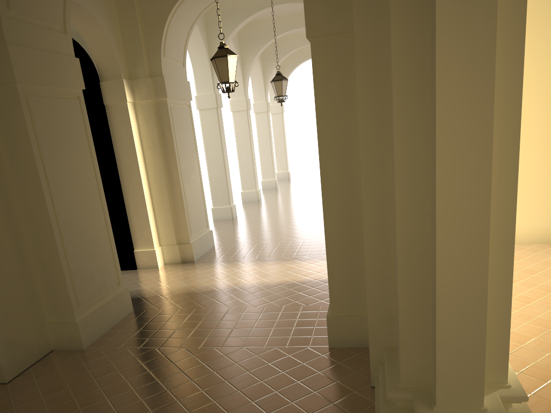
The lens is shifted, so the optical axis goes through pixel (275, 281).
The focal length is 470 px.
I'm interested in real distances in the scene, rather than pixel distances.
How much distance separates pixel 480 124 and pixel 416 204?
74cm

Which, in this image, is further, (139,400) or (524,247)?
(524,247)

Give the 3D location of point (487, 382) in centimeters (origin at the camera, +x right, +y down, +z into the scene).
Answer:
(177, 84, 393)

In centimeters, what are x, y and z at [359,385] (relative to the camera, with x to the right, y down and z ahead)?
(90, 111, 506)

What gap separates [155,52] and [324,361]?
24.8 feet

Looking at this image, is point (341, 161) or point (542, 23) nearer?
point (341, 161)

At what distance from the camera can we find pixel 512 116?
3270 millimetres

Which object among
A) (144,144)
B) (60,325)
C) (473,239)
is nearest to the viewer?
(473,239)

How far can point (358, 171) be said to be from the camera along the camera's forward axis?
5.28m

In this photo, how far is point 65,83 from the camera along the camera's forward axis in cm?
659

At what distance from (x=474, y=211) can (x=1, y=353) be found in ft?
18.6

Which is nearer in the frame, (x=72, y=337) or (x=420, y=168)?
(x=420, y=168)

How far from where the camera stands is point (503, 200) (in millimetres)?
3454

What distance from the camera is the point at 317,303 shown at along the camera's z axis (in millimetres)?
7524

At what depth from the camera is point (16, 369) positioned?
615 cm

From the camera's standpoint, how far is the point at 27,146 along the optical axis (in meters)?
5.96

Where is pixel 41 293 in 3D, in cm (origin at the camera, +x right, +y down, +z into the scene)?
(-329, 17, 664)

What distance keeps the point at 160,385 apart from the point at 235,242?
7244mm

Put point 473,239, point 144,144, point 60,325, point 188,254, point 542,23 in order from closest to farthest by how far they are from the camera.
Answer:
point 473,239
point 60,325
point 542,23
point 144,144
point 188,254

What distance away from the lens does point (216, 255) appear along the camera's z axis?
37.0 feet

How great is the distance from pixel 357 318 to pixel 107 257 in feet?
13.6

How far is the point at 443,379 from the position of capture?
11.9 ft

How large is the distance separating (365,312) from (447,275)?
2.48 metres
